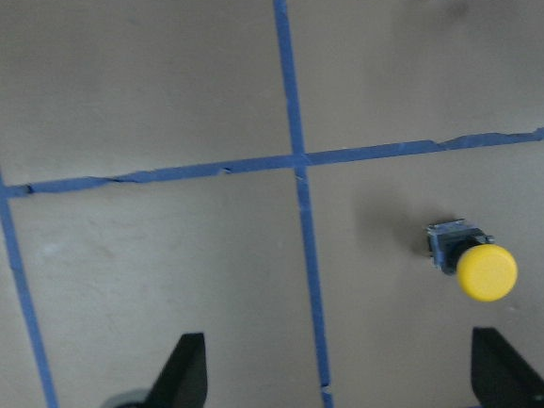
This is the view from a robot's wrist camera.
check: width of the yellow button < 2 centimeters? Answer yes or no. no
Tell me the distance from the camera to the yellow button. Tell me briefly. Depth: 28.0 centimeters.
